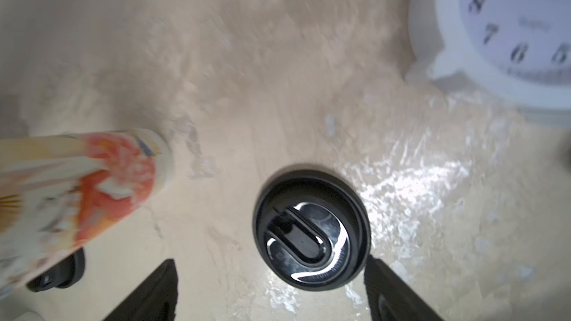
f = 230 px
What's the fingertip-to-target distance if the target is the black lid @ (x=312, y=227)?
7.1cm

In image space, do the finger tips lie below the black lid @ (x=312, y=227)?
yes

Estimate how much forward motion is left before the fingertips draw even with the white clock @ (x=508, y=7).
6.1cm

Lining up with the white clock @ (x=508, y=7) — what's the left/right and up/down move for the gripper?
right 10.8cm, up 9.3cm

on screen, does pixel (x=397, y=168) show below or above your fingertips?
above

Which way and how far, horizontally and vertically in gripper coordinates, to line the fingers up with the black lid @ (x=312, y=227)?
right 2.6cm, down 3.2cm

